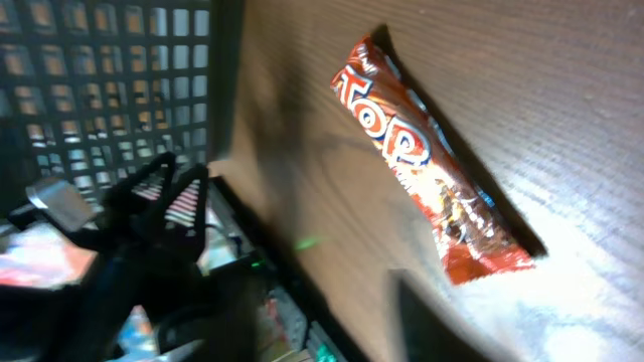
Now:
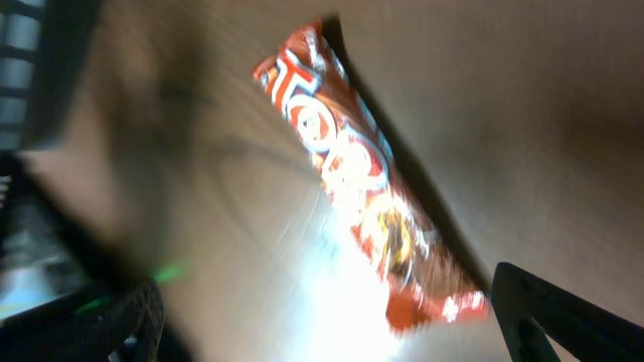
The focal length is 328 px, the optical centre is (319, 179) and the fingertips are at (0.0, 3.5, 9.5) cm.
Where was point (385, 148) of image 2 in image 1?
[434, 128]
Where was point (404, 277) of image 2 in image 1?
[459, 239]
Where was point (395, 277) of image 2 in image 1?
[453, 240]
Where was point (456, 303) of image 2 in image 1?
[502, 259]
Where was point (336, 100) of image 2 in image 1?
[384, 98]
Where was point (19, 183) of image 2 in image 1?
[203, 183]
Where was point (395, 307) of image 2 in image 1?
[454, 265]
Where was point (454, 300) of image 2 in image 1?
[500, 257]
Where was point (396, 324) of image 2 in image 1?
[456, 279]
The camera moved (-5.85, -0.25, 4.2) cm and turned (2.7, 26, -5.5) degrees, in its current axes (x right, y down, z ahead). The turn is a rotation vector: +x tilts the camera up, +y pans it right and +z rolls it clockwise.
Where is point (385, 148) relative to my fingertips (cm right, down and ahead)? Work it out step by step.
Match in image 1: (434, 128)
Lens distortion: small
With the camera's turn undone = (434, 128) rotated by (-2.7, -26, 5.5) degrees = (284, 150)
Shift in x = 284 - 385 = -101 px
Pixels from centre = 284 - 319 = -35 px
Depth = (focal length * move right - pixels from centre * move ahead) / shift = (328 * (-5.85) - (-35) * 4.2) / (-101) = (-1918.8 - (-147)) / (-101) = -1771.8 / (-101) = 17.5 cm
Right of the camera = (x - centre x) * depth / focal length = (385 - 319) * 17.5 / 328 = 3.5 cm
Down from the camera = (y - centre y) * depth / focal length = (148 - 179) * 17.5 / 328 = -1.7 cm
Offset = (right, down, depth) - fingertips = (3.5, -1.7, 17.5) - (0.0, 3.5, 9.5) = (3.5, -5.2, 8.0) cm
Is that point where the fingertips would close? no
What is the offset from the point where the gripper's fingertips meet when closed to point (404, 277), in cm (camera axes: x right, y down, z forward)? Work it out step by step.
Match in image 1: (459, 239)
Lens distortion: small
With the camera's turn undone = (459, 239) rotated by (-2.7, -26, 5.5) degrees = (297, 256)
Shift in x = 297 - 404 = -107 px
Pixels from centre = 297 - 319 = -22 px
Depth = (focal length * move right - pixels from centre * move ahead) / shift = (328 * (-5.85) - (-22) * 4.2) / (-107) = (-1918.8 - (-92.4)) / (-107) = -1826.4 / (-107) = 17.1 cm
Right of the camera = (x - centre x) * depth / focal length = (404 - 319) * 17.1 / 328 = 4.4 cm
Down from the camera = (y - centre y) * depth / focal length = (277 - 179) * 17.1 / 328 = 5.1 cm
Offset = (right, down, depth) - fingertips = (4.4, 5.1, 17.1) - (0.0, 3.5, 9.5) = (4.4, 1.6, 7.6) cm
Is that point where the fingertips would close? no
